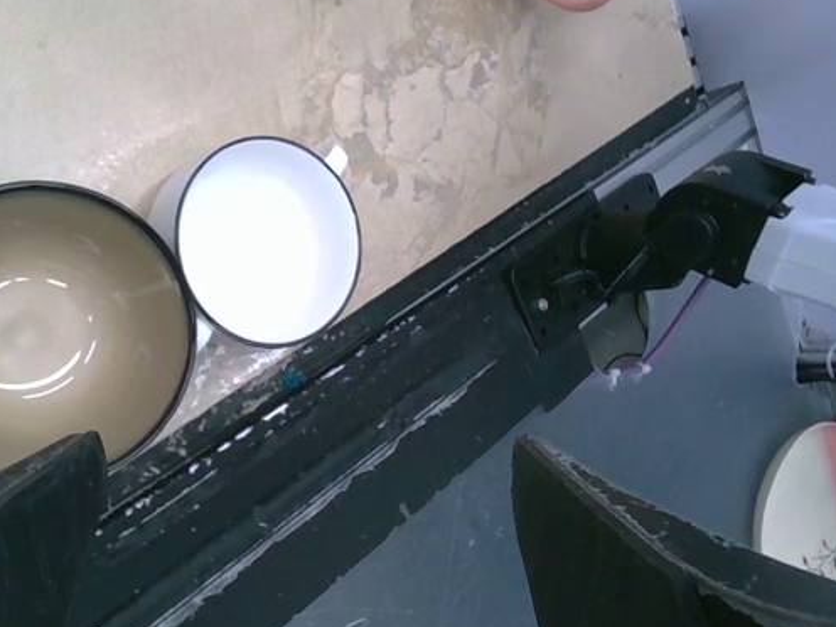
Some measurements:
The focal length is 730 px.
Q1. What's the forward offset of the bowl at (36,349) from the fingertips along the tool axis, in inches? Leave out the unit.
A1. 5.7

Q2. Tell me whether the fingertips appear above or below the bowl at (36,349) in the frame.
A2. below

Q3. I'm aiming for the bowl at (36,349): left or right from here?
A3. left

